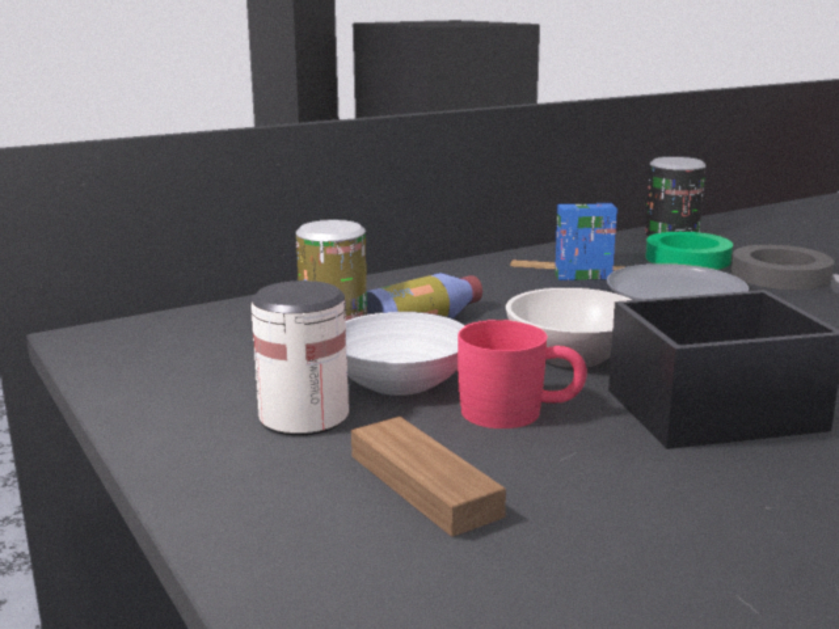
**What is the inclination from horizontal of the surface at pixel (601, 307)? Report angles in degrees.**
63

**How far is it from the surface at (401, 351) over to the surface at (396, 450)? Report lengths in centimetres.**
22.5

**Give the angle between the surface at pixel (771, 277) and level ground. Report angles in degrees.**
90

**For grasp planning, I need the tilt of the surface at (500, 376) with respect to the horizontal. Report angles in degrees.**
88

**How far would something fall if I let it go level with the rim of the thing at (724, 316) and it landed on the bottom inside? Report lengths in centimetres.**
7.8

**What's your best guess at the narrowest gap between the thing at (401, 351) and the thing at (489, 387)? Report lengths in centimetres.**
0.8

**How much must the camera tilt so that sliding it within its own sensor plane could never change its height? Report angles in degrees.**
71

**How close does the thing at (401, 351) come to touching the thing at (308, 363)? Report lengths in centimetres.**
0.8

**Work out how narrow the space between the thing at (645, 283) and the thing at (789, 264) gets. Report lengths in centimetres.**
2.9

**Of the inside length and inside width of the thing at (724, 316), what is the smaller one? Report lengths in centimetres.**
10.4

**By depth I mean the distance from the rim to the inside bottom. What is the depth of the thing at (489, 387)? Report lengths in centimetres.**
6.7

